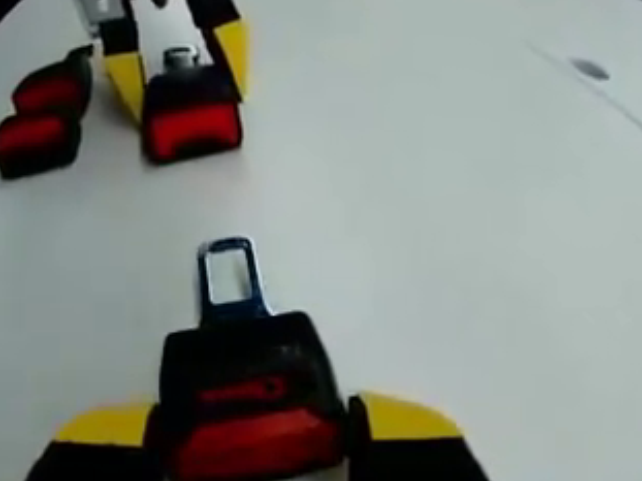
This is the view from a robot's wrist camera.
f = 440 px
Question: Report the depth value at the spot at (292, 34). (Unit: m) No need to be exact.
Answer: 0.34 meters.

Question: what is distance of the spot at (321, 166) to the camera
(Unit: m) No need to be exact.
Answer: 0.21 meters.

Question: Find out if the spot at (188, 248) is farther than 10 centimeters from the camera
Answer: Yes.

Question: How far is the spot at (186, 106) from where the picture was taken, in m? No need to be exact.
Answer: 0.20 meters.

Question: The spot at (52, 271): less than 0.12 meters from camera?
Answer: No.

